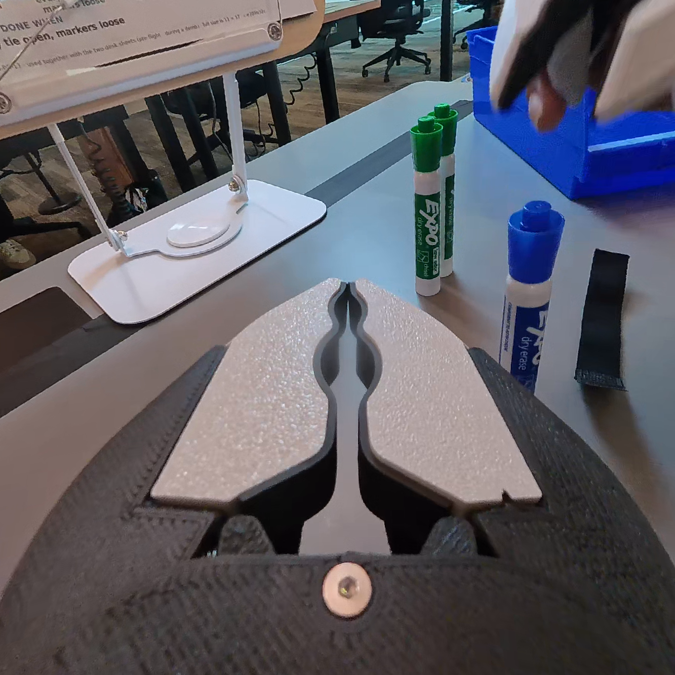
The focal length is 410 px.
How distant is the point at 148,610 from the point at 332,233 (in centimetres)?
35.6

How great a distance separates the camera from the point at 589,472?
0.07 meters

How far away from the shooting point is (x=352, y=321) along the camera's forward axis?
119 mm

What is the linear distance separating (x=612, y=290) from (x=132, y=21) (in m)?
0.36

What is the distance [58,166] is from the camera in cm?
306.6

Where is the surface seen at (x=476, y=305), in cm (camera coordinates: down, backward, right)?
(-2.5, -28.2, 9.9)

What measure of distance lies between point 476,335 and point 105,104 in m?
0.29

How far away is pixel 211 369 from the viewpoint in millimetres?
90

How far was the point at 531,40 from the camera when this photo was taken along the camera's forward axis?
0.12 metres

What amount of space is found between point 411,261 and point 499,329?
0.10 meters

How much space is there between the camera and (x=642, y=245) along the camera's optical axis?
0.30 meters

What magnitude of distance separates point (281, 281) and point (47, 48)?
207 mm

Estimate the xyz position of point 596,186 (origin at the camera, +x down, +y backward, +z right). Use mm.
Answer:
(-135, -343, 230)

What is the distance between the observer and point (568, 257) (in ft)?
0.99

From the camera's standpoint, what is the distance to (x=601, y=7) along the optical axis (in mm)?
137

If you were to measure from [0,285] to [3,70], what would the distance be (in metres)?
0.24

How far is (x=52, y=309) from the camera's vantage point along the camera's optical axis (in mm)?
362

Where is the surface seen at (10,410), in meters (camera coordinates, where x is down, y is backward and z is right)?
(0.046, -0.281, -0.214)
